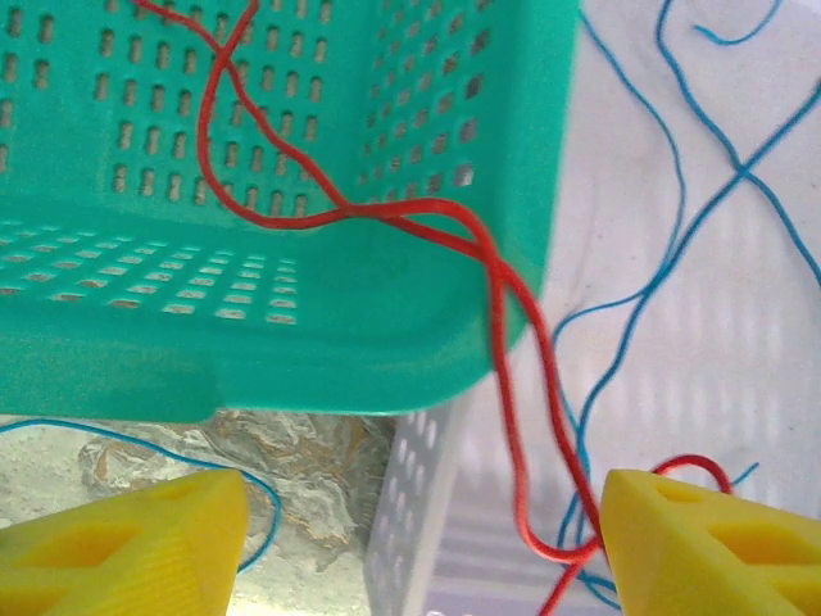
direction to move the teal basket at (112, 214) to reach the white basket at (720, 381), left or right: right
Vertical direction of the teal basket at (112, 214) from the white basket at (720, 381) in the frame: up
